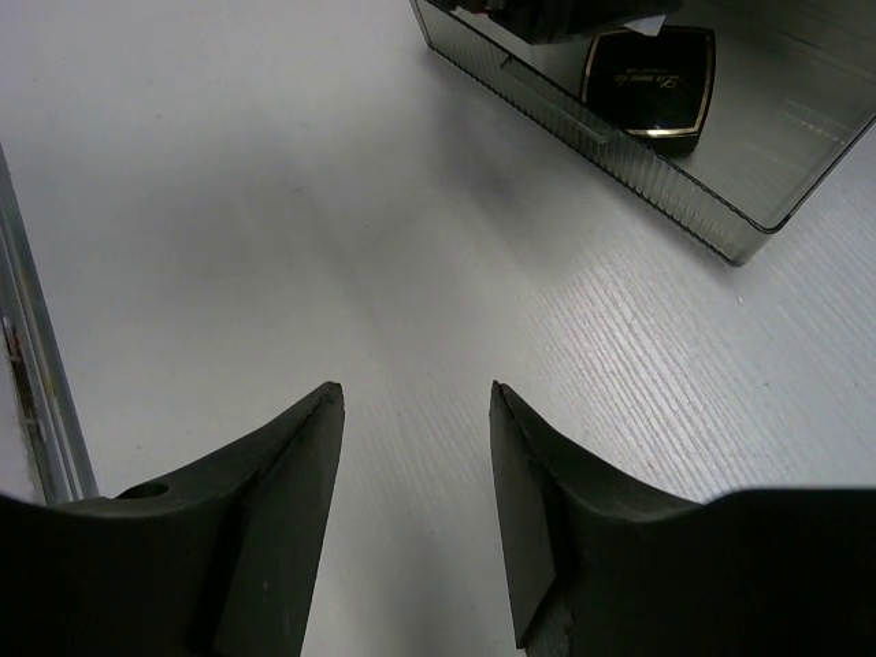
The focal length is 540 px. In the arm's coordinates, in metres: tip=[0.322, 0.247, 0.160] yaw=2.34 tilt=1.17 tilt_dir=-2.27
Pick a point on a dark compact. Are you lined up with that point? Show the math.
Dark compact: pixel (646, 85)
Where the gripper would land if it went straight down: (487, 440)
Error right in the image ≈ 0.091 m
Error up in the image ≈ 0.179 m
Image right, in the arm's axes = (cos(yaw), sin(yaw)) = (cos(2.34), sin(2.34)) = (-0.696, 0.718)
Image up, in the arm's axes = (-sin(yaw), cos(yaw)) = (-0.718, -0.696)
Move = error right · image right + error up · image up = 0.091 · (-0.696, 0.718) + 0.179 · (-0.718, -0.696) = (-0.192, -0.059) m
Goal = tip + move = (0.322, 0.247) + (-0.192, -0.059) = (0.130, 0.188) m
Length of the move = √((-0.192)² + (-0.059)²) = 0.201 m
Lined up (within 0.02 m)? 0.201 ≥ 0.02, so no
